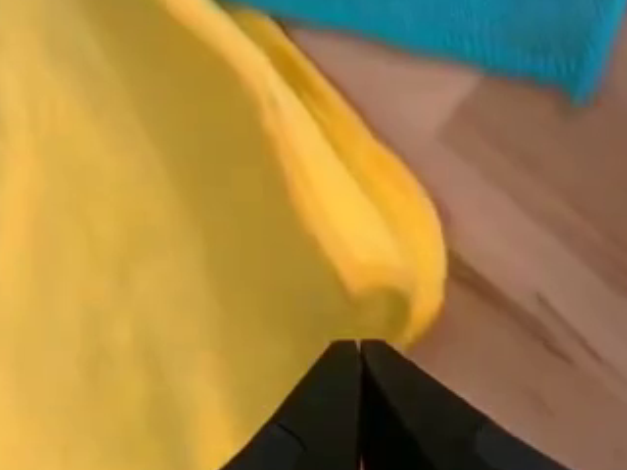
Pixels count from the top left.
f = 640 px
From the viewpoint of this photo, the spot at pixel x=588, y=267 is 140 millimeters away.
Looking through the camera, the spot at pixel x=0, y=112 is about 231 millimeters away.
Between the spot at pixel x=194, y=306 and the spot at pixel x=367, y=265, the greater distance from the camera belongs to the spot at pixel x=194, y=306.
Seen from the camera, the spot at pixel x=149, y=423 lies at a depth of 190 millimeters.
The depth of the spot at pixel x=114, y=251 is 202 millimeters.
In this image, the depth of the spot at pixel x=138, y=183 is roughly 201 millimeters.
